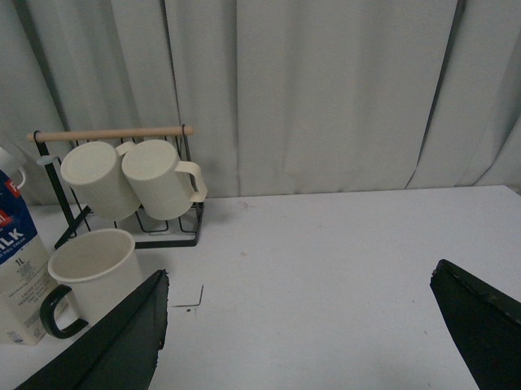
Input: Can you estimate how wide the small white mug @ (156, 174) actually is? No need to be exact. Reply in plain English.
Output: The breadth of the small white mug @ (156, 174) is about 9 cm.
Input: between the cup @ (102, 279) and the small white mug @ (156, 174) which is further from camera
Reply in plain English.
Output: Out of the cup @ (102, 279) and the small white mug @ (156, 174), the one further from the camera is the small white mug.
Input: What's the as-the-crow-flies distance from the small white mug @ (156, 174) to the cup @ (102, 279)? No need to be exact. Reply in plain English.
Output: The cup @ (102, 279) lies at a distance from the small white mug @ (156, 174) of about 15 cm.
